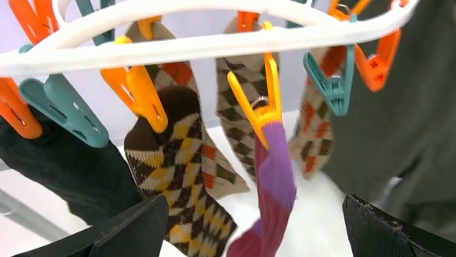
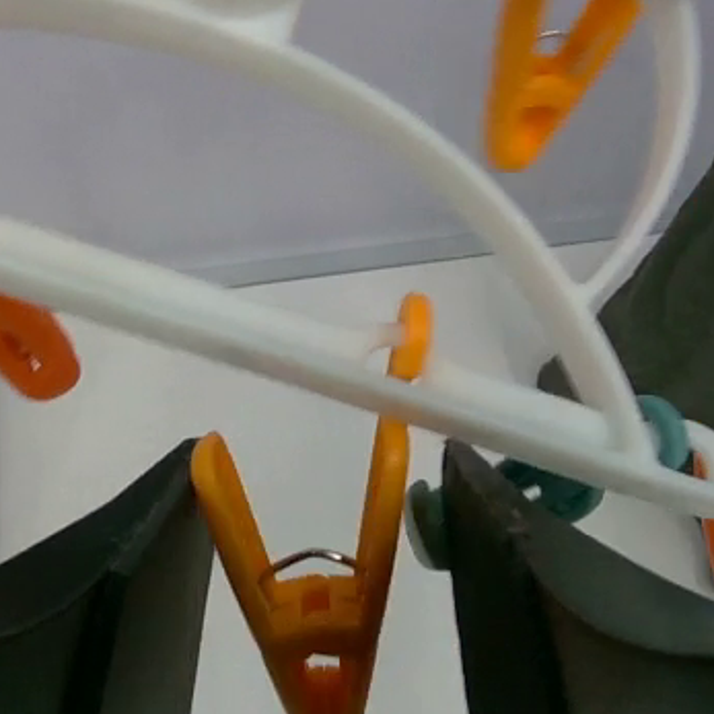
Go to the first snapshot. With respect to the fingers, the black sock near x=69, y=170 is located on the left.
